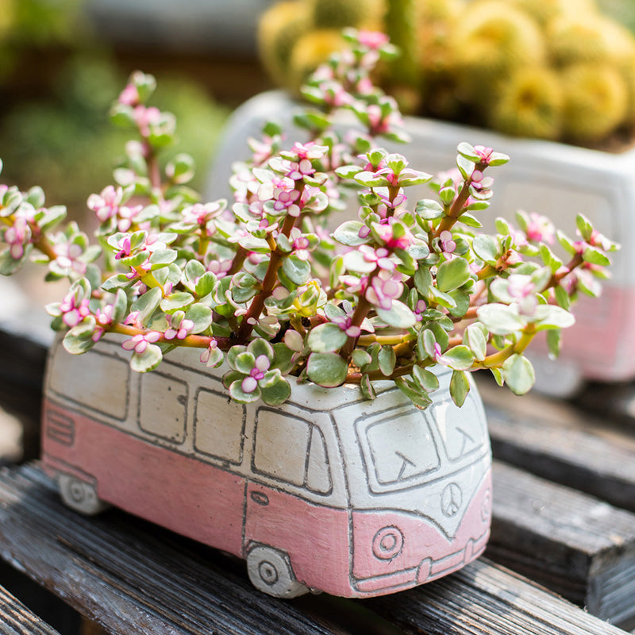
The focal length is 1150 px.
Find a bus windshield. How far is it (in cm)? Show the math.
Pixel: (417, 445)
Endpoints: (363, 455), (486, 432)
Size in pixels = sqrt((486 - 363)**2 + (455 - 432)**2) = 125 px
Real size ~ 3.9 cm
Depth = focal length * real size / size in pixels = 1150 * 3.9 / 125 = 35.9 cm
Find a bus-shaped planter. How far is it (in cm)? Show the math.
Pixel: (274, 469)
Endpoints: (45, 418), (490, 517)
Size in pixels = sqrt((490 - 45)**2 + (517 - 418)**2) = 456 px
Real size ~ 14.6 cm
Depth = focal length * real size / size in pixels = 1150 * 14.6 / 456 = 36.8 cm
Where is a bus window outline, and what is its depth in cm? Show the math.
Pixel: (282, 479)
Endpoints: (258, 407), (325, 498)
Size in pixels = sqrt((325 - 258)**2 + (498 - 407)**2) = 113 px
Real size ~ 3.5 cm
Depth = focal length * real size / size in pixels = 1150 * 3.5 / 113 = 35.6 cm
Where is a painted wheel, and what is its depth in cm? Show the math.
Pixel: (273, 573)
Endpoints: (249, 552), (302, 594)
Size in pixels = sqrt((302 - 249)**2 + (594 - 552)**2) = 68 px
Real size ~ 2.2 cm
Depth = focal length * real size / size in pixels = 1150 * 2.2 / 68 = 37.2 cm
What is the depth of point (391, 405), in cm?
36.1
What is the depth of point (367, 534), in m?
0.355
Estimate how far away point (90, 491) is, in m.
0.413
